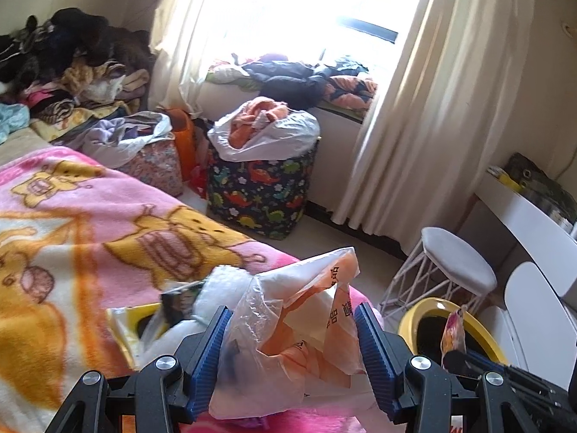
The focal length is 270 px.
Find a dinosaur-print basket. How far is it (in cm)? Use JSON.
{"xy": [260, 195], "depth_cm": 117.2}
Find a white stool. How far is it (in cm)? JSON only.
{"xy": [439, 249], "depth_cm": 79.4}
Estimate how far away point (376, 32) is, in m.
1.477
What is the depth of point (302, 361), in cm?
8.5
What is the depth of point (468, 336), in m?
0.365
